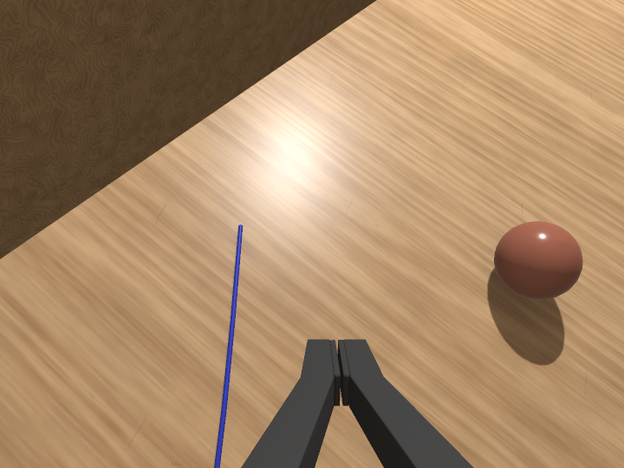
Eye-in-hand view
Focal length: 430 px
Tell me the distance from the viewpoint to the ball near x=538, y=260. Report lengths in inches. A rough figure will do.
Approx. 13 inches

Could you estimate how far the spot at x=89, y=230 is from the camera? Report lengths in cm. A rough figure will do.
Approx. 34 centimeters

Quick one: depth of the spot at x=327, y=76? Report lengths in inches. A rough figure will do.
Approx. 19 inches

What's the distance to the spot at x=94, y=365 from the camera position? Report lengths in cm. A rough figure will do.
Approx. 30 centimeters

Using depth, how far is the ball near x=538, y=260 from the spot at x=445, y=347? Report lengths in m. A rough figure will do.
Approx. 0.10 meters

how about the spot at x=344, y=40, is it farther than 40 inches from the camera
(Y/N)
N

